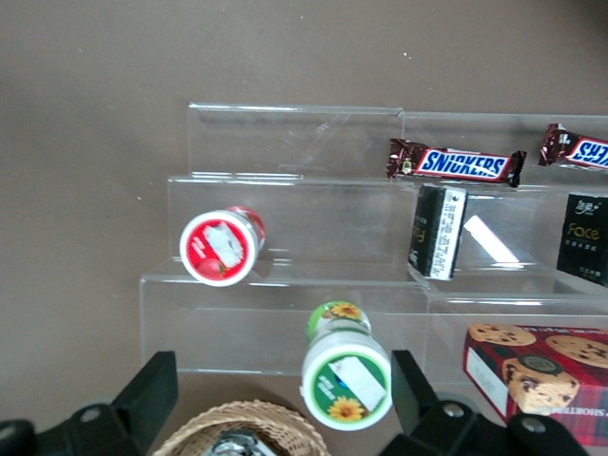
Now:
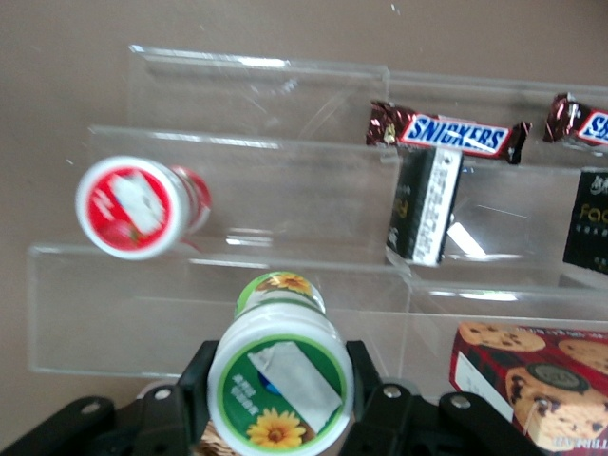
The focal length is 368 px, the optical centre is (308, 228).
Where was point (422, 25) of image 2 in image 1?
[430, 67]
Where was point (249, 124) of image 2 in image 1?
[286, 160]
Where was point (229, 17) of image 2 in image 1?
[266, 71]
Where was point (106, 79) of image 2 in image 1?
[167, 128]
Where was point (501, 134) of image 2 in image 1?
[501, 162]
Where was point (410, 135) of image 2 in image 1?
[424, 166]
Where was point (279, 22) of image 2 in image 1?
[309, 73]
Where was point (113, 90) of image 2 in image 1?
[173, 137]
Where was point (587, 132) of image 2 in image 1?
[576, 156]
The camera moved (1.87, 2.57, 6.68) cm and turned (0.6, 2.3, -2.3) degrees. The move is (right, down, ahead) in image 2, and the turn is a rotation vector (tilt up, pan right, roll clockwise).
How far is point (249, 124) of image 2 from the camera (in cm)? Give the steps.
In image 1: (286, 160)
Lens distortion: small
Corrected for the turn = (286, 160) rotated by (-0.6, -2.3, 2.3) degrees = (274, 163)
Parallax in y = 163 - 124 = 39 px
Pixels from centre = 163 - 228 = -65 px
Depth = (focal length * move down - pixels from centre * move ahead) / parallax = (368 * 2.57 - (-65) * 6.68) / 39 = (945.76 - (-434.2)) / 39 = 1379.96 / 39 = 35.4 cm
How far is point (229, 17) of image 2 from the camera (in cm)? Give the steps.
In image 1: (266, 71)
Lens distortion: small
Corrected for the turn = (266, 71) rotated by (-0.6, -2.3, 2.3) degrees = (257, 73)
Parallax in y = 73 - 17 = 56 px
Pixels from centre = 73 - 228 = -155 px
Depth = (focal length * move down - pixels from centre * move ahead) / parallax = (368 * 2.57 - (-155) * 6.68) / 56 = (945.76 - (-1035.4)) / 56 = 1981.16 / 56 = 35.4 cm
